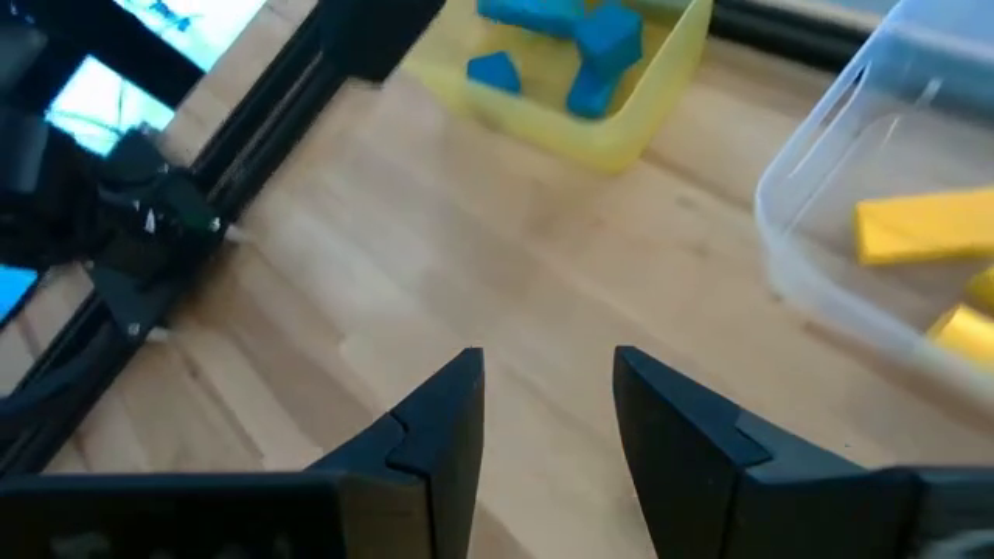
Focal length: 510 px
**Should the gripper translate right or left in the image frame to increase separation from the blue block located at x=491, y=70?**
right

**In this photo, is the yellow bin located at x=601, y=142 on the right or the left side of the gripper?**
right

